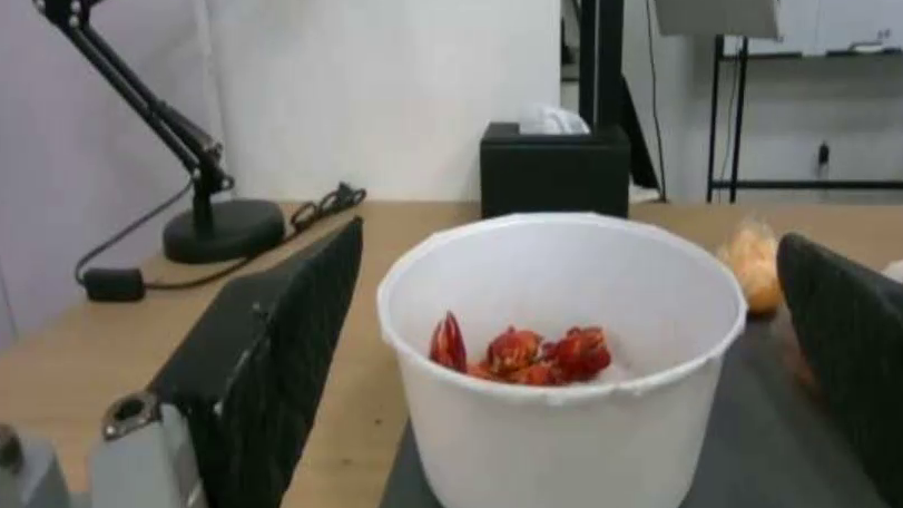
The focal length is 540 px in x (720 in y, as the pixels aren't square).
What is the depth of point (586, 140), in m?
0.72
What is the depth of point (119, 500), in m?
0.06
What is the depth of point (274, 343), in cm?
8.8
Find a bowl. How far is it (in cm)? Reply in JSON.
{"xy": [560, 396], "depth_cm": 24.7}
